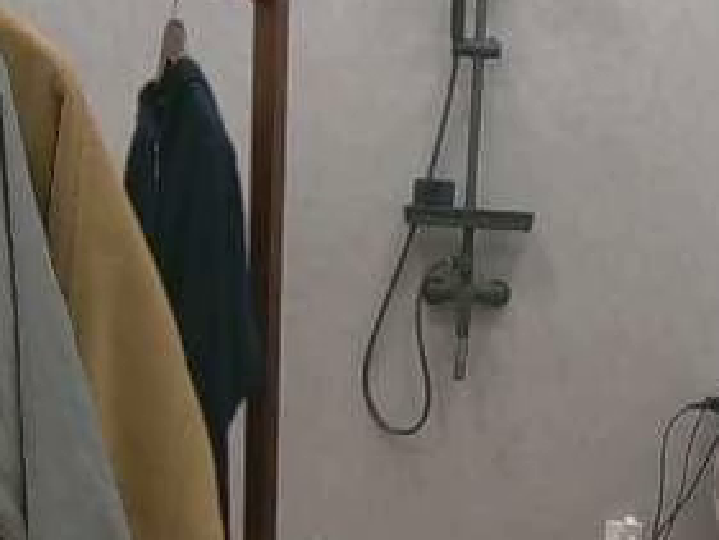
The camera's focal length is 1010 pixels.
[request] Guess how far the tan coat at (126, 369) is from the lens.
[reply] Looks like 0.83 m.
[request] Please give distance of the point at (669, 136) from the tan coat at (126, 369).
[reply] approx 1.67 m
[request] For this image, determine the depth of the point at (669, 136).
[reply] Maybe 2.20 m.
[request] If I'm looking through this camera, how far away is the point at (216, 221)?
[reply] It's 1.16 m away.
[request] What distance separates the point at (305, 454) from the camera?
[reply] It's 2.34 m away.
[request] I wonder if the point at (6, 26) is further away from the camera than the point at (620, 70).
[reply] No.
